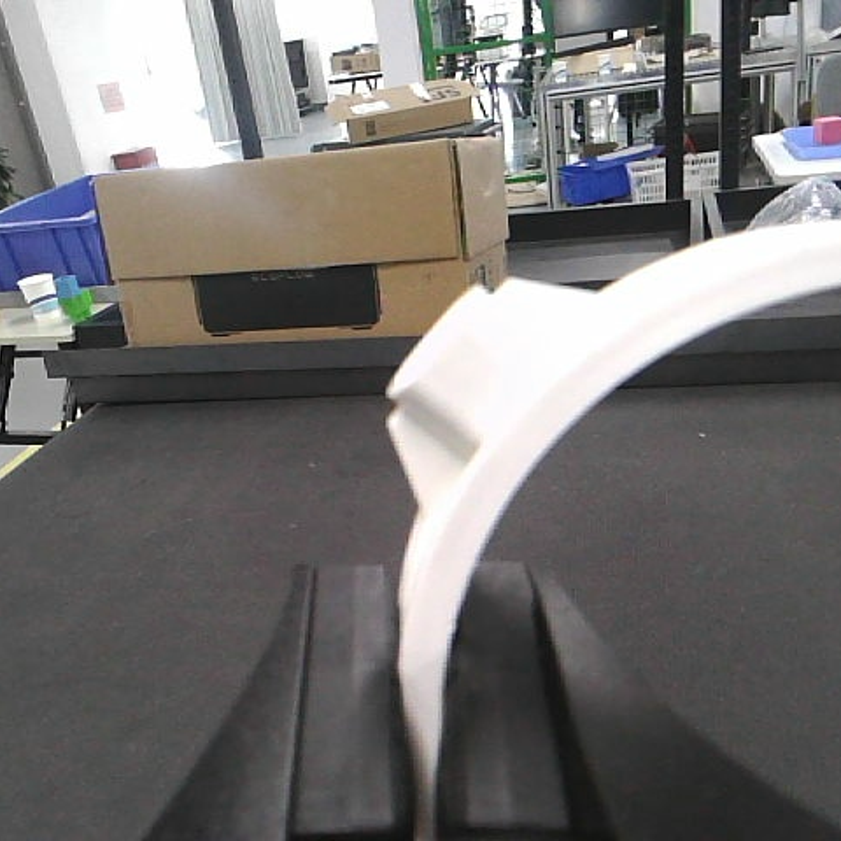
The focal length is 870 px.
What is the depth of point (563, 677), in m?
0.09
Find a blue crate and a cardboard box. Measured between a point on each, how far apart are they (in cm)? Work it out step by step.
Blue crate: at (46, 232), depth ≈ 167.5 cm
Cardboard box: at (281, 249), depth ≈ 102.0 cm
Difference in the image plane ≈ 57.1 cm
Depth difference = 167.5 - 102.0 = 65.5 cm
Distance = √(difference in the image plane² + depth difference²) = √(57.1² + 65.5²) = 86.9 cm
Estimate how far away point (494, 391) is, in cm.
8.7
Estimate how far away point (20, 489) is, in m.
0.96
